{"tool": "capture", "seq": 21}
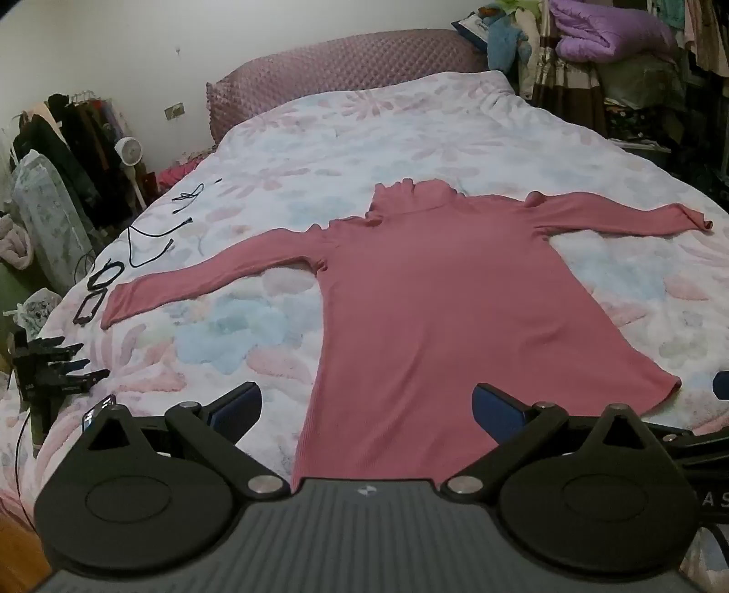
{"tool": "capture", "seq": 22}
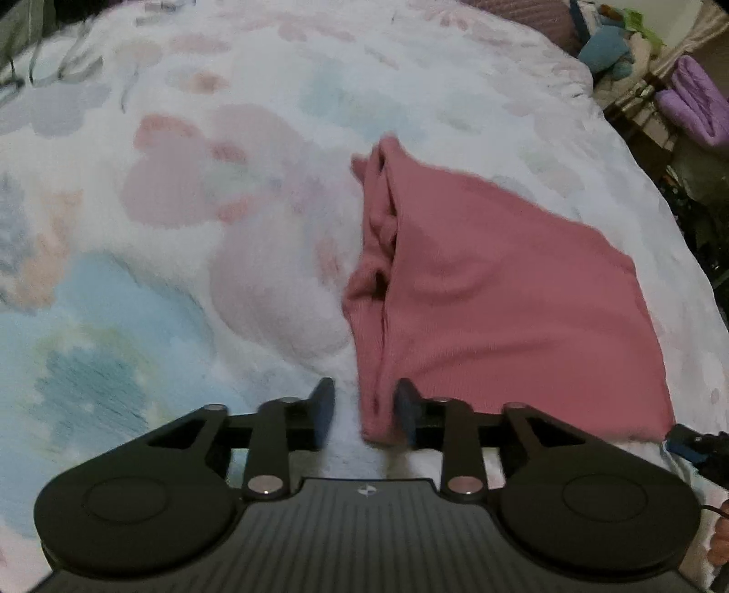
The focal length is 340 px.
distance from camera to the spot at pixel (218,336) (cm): 17
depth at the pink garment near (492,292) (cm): 23
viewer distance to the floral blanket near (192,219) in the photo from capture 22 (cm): 19
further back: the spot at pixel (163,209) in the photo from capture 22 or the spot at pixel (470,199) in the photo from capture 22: spot at pixel (470,199) in the photo from capture 22
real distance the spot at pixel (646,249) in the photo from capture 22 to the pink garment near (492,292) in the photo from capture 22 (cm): 50
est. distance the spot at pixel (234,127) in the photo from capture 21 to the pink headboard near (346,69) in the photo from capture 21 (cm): 79
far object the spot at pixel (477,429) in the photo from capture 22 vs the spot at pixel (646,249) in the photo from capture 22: spot at pixel (646,249) in the photo from capture 22
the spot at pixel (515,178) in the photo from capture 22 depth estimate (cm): 39
